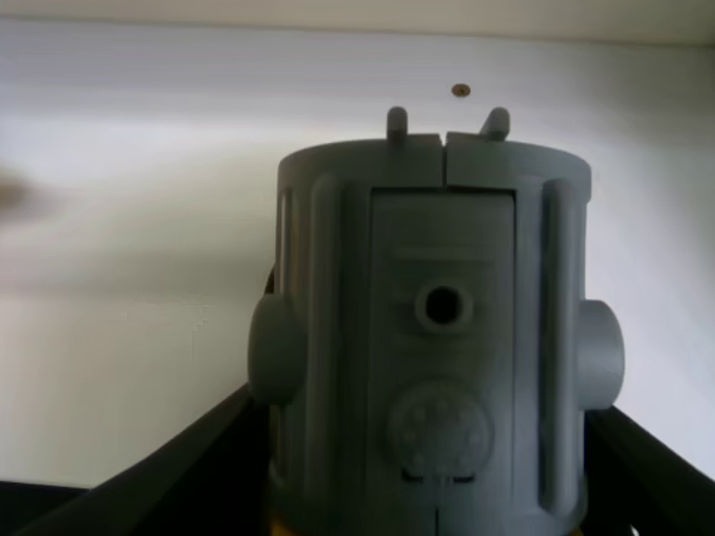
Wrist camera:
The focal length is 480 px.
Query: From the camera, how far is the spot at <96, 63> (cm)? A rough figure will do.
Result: approximately 22 centimeters
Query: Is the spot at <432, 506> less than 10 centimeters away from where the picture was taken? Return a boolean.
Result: true
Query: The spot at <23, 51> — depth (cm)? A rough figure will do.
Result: approximately 23 centimeters
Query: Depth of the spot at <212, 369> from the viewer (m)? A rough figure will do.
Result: approximately 0.15 meters
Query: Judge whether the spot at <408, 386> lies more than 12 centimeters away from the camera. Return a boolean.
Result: false
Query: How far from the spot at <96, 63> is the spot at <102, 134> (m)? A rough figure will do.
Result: approximately 0.04 meters
